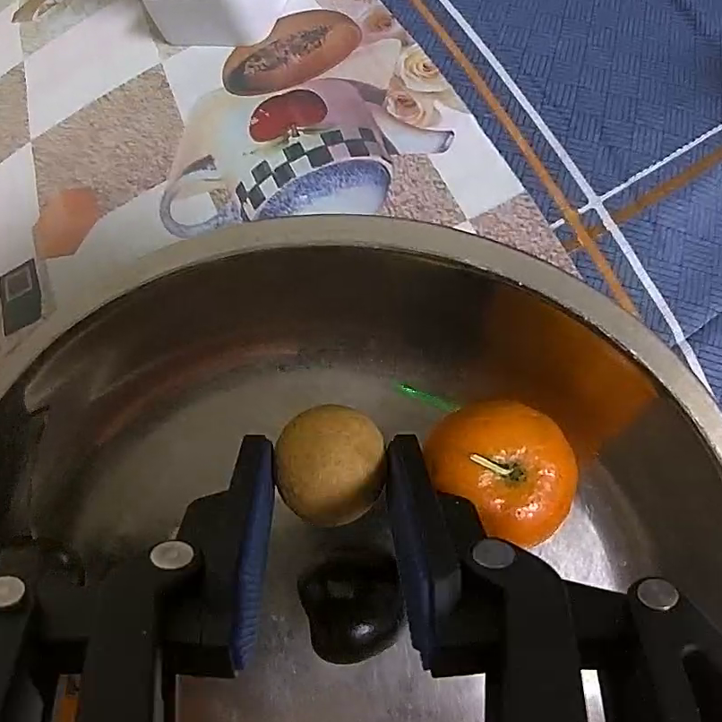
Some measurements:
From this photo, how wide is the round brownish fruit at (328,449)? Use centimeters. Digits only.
2.3
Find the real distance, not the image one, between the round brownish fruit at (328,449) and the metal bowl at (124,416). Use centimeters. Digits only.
7.2
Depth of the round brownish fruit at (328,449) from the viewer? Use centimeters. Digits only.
11.1
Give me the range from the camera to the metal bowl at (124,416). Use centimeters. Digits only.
15.2
